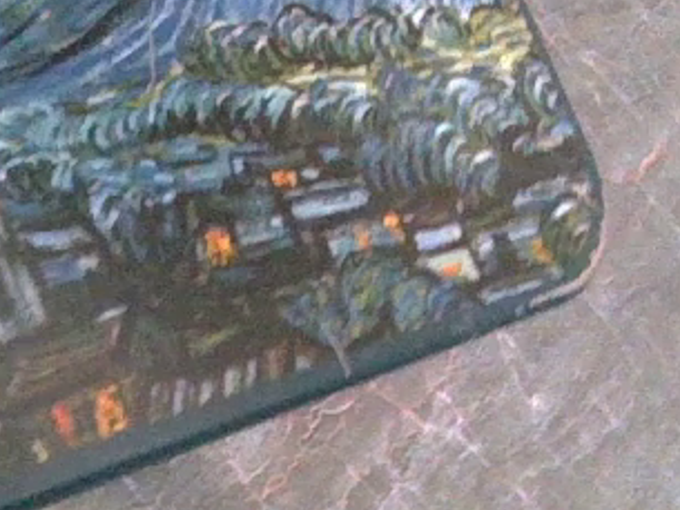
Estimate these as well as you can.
(1) The spot at <30, 337> from the spot at <344, 70>, distance in centimeters?
Solution: 3.9 centimeters
(2) Depth comparison between the spot at <612, 397> and the spot at <30, 337>: which is farther?
Solution: The spot at <612, 397>
(3) Depth-wise, which is further back, the spot at <181, 479> or the spot at <344, 70>?
Solution: The spot at <181, 479>
(4) What's the as-the-crow-flies distance from the spot at <306, 350> to the spot at <181, 479> in centimeters?
Solution: 8.5 centimeters
